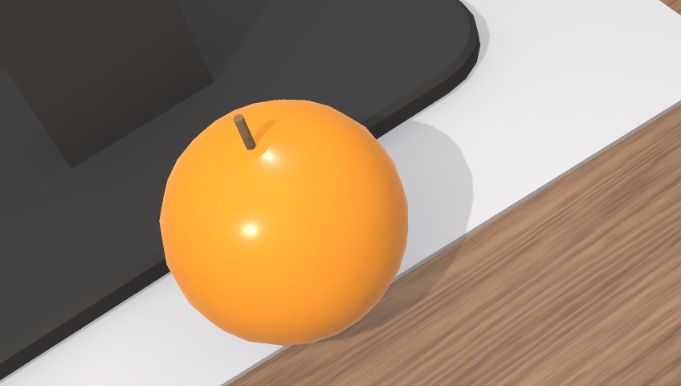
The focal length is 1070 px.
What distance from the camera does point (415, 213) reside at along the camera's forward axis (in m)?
0.316

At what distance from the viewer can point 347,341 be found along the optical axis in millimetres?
295

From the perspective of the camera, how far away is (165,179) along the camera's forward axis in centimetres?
33.6

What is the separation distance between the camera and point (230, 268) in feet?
0.843

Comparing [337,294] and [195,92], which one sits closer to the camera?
[337,294]

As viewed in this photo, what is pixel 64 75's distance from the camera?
32.8 cm

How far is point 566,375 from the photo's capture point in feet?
0.893

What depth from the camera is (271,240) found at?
253 mm

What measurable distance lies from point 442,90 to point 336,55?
0.039 metres

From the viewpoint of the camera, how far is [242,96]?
13.85 inches

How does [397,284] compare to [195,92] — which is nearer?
[397,284]

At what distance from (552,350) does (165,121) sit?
15.0 centimetres

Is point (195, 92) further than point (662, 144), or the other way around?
point (195, 92)

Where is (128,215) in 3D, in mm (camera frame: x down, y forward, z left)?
(7, 330, 65)

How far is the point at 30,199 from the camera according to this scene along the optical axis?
345 millimetres

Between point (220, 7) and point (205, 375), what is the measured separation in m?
0.147

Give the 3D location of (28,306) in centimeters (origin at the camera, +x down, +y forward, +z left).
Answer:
(3.3, 31.5, 9.2)

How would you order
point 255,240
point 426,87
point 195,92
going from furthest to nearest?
point 195,92, point 426,87, point 255,240

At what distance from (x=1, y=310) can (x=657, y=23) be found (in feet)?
0.727

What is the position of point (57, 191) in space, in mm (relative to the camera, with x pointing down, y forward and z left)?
(0, 344, 91)

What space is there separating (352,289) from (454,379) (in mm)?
40

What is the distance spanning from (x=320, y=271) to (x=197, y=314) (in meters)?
0.068

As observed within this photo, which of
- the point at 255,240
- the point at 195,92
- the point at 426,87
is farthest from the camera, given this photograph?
the point at 195,92
